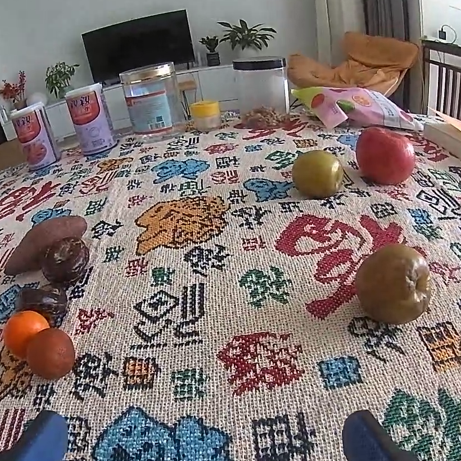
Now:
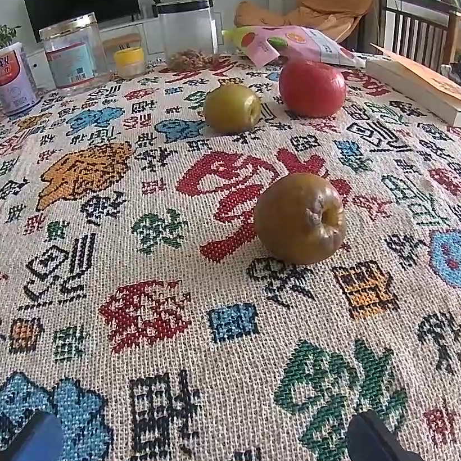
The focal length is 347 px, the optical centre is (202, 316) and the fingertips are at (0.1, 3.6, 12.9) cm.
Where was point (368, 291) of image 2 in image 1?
[446, 348]
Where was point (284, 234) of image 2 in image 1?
[385, 298]
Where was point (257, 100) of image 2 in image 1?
[340, 167]
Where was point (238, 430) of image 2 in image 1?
out of view
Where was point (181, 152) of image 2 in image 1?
[275, 212]
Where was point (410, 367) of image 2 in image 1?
out of view
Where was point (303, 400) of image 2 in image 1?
[400, 438]
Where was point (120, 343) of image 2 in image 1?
[241, 387]
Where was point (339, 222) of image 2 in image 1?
[427, 289]
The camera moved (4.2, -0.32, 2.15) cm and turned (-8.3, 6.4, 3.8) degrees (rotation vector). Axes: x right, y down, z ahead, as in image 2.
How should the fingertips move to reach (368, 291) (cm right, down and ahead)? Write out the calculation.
In image 1: (446, 348)
Lens distortion: too large to triangulate
Estimated depth ≈ 17.1 cm
Right of the camera ≈ 8.9 cm
Down from the camera ≈ -1.3 cm
From the fingertips = (right, down, depth) - fingertips = (8.9, -1.3, 17.1) - (0.1, 3.6, 12.9) = (8.8, -4.9, 4.2) cm
Would closing now pinch that exact spot? no
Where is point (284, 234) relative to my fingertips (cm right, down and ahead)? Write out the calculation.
In image 1: (385, 298)
Lens distortion: too large to triangulate
Estimated depth ≈ 16.5 cm
Right of the camera ≈ 4.1 cm
Down from the camera ≈ -4.0 cm
From the fingertips = (right, down, depth) - fingertips = (4.1, -4.0, 16.5) - (0.1, 3.6, 12.9) = (4.0, -7.6, 3.6) cm
Would closing now pinch that exact spot? no
